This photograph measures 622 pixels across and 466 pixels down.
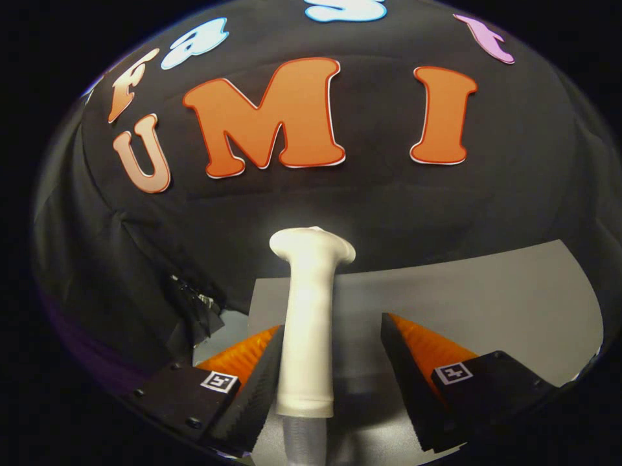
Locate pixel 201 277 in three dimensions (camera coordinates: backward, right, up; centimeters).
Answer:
(-92.0, -54.1, -24.3)

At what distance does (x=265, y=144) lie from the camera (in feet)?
1.53

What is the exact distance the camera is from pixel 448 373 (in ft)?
0.18

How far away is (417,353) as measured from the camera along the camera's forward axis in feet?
0.28

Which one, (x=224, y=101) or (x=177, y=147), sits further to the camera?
(x=177, y=147)

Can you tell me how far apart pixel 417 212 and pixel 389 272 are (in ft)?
1.48

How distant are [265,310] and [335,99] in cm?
48.2

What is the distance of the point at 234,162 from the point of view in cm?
50.0

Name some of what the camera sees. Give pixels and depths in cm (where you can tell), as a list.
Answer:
- grey ribbed hose (306,440)
- black cloth wall (368,207): 59.0 cm
- white plastic garment steamer (310,323)
- flat grey tabletop (498,304): 15.4 cm

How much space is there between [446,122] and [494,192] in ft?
1.07

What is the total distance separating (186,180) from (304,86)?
43.8cm

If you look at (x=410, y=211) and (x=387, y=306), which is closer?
(x=387, y=306)

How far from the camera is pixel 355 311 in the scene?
190 mm

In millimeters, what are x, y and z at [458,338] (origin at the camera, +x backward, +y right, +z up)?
(-141, 138, -116)

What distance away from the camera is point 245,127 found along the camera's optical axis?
1.413 feet

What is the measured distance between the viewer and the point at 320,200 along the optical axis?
583mm

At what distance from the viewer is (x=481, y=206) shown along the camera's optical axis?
1.751ft

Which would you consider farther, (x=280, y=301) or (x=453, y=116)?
(x=453, y=116)
